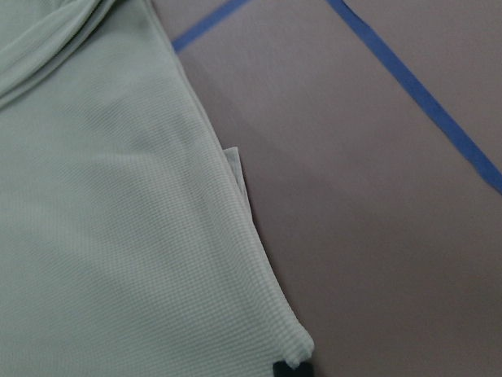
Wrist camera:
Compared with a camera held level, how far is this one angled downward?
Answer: 76°.
